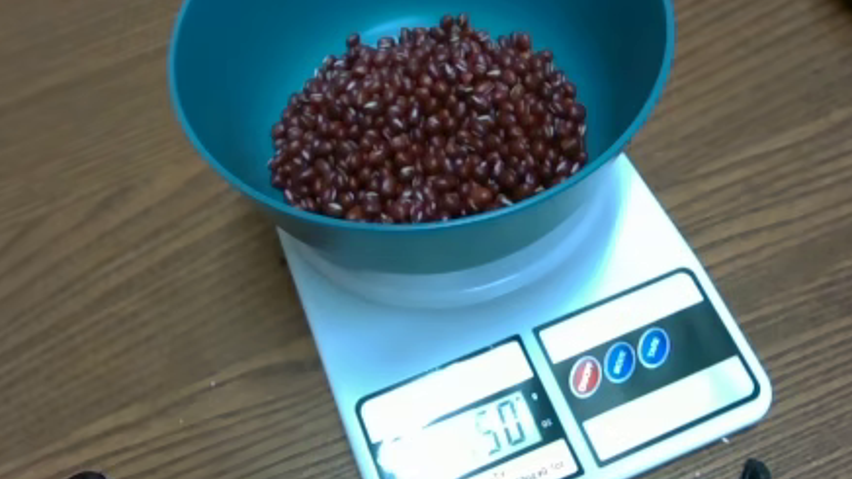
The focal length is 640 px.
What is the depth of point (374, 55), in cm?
27.3
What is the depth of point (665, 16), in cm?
20.2
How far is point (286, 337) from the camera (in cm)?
27.2
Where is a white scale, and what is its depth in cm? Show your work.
Pixel: (542, 370)
Opposite edges: (339, 406), (703, 269)
Size in the image = √((703 − 339)² + (406 − 269)²) = 389 px
Real size ≈ 15.0 cm
Depth = focal length × real size ÷ size in the image = 640 × 15.0 ÷ 389 = 24.7 cm
